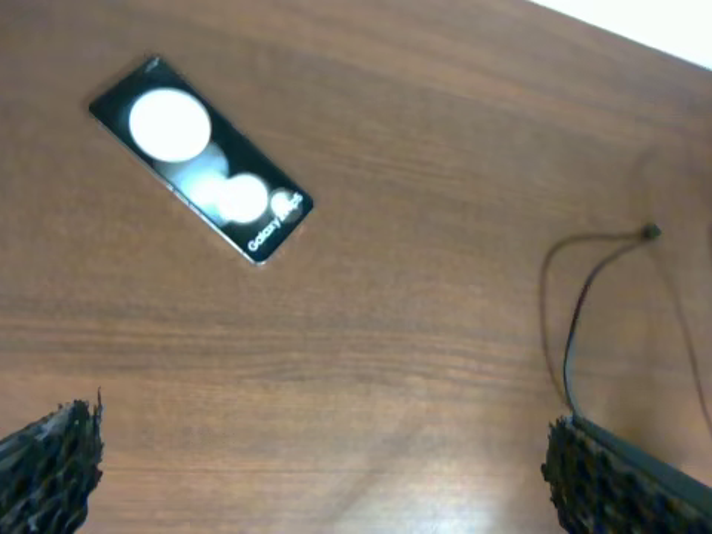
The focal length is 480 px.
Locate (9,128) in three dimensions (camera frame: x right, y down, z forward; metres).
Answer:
(-0.234, -0.094, 0.312)

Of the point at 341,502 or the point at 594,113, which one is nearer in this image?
the point at 341,502

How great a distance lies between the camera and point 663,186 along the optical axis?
55.1 cm

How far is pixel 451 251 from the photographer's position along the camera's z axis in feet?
1.392

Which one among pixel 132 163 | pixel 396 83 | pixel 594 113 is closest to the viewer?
pixel 132 163

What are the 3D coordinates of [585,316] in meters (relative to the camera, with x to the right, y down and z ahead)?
(0.217, 0.047, 0.465)

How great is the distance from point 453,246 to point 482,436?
160 millimetres

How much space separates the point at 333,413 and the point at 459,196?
0.221m

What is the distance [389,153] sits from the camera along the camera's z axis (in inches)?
16.64

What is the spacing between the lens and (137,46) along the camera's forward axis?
1.172ft

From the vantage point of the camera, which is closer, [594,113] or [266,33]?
[266,33]

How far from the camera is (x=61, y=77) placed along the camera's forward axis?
332 mm

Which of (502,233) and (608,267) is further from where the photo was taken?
(608,267)

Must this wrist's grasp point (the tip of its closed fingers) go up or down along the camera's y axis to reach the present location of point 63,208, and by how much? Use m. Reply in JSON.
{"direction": "up", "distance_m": 0.073}

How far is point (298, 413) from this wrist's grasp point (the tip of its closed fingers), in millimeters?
261

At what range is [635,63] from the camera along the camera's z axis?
58.2 cm

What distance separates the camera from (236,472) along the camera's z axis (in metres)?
0.319

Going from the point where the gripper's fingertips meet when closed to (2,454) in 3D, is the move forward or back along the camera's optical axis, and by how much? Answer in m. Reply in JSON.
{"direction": "back", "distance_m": 0.025}

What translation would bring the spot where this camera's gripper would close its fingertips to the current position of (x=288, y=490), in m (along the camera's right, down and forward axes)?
(-0.041, 0.120, 0.234)

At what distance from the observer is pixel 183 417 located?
12.36 inches

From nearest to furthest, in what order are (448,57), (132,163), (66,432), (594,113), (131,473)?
(66,432) → (131,473) → (132,163) → (448,57) → (594,113)

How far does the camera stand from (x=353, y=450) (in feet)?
1.157

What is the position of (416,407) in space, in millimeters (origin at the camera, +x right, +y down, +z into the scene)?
(46, 110, 379)

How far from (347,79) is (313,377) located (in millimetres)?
257

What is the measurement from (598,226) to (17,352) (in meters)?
0.511

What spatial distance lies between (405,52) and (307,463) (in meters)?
0.369

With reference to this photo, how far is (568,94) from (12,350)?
21.86 inches
